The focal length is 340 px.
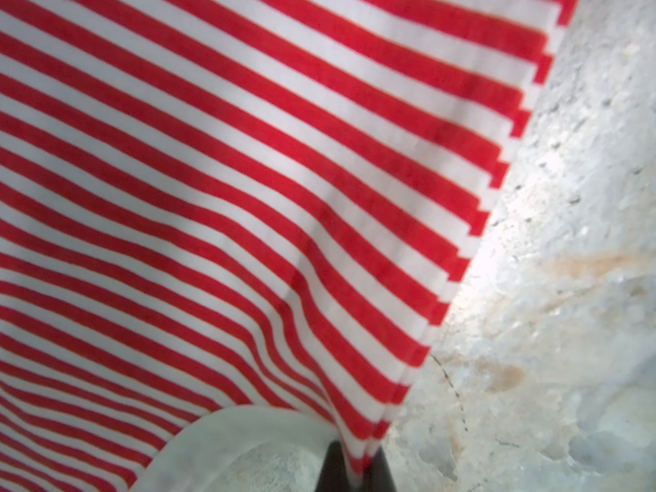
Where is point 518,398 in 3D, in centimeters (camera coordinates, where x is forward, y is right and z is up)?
(11.2, 6.6, -4.9)

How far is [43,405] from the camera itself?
0.421 feet

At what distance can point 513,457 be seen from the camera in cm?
11.8

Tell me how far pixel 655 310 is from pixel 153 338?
16.1cm

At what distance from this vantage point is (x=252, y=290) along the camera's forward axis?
0.108m

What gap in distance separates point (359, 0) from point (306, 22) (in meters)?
0.014

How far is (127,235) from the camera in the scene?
0.109m

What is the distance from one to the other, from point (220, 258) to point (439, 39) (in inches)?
3.23

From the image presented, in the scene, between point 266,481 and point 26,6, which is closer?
point 26,6

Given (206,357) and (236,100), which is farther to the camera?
(206,357)

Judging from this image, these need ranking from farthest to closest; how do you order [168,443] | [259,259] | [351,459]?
[168,443] → [259,259] → [351,459]

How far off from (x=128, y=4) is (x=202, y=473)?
0.472 ft

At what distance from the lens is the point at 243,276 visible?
10.8 centimetres

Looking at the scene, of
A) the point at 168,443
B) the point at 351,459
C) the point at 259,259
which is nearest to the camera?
the point at 351,459

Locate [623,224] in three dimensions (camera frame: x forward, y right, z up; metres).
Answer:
(0.093, 0.085, 0.006)

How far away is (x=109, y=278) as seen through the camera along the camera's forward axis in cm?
11.4

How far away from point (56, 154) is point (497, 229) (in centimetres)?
13.0

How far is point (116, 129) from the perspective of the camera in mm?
101

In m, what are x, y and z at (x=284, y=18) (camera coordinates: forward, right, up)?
(0.088, -0.011, 0.053)

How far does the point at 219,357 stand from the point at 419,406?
0.071 metres

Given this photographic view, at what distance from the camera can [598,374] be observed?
106 mm

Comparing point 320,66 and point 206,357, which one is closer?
point 320,66

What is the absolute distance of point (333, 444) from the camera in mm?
91
